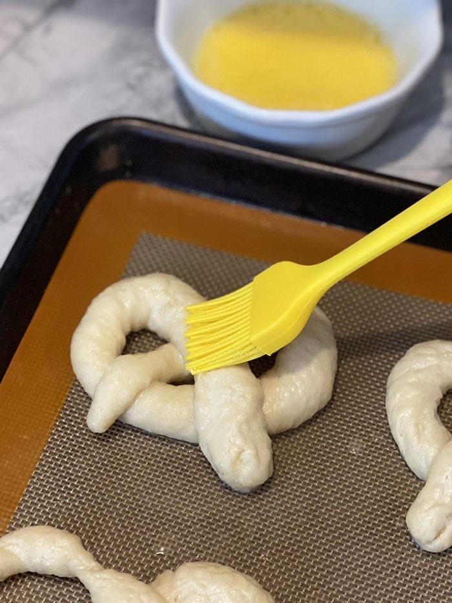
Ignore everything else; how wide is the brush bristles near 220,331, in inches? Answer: 1.4 in
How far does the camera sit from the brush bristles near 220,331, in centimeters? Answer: 46.9 cm
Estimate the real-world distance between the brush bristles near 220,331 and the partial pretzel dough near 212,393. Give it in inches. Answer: 1.1 in
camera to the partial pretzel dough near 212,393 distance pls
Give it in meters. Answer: 0.459 m
